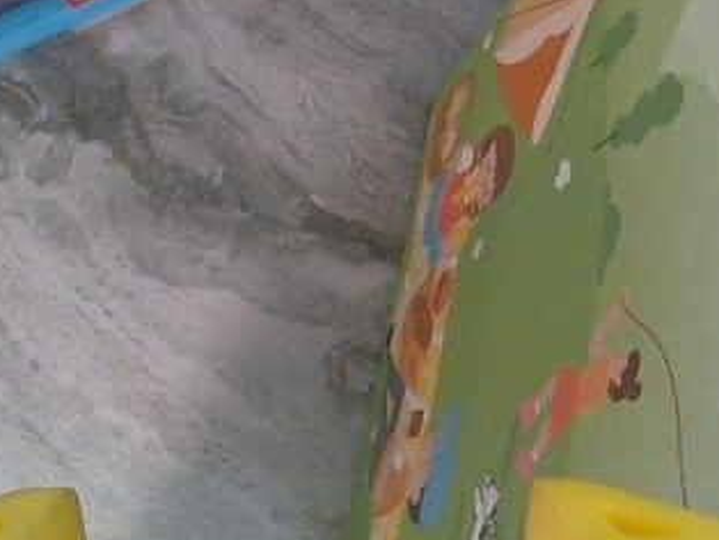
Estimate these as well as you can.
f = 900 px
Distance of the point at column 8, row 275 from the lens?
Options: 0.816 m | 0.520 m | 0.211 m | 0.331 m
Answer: 0.331 m
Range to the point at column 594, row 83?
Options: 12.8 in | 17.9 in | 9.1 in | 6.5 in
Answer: 9.1 in
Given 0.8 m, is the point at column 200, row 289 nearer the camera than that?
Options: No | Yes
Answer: Yes
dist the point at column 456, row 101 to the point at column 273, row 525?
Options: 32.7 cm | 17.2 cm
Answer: 17.2 cm
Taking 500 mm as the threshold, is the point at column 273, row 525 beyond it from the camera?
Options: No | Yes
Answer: No
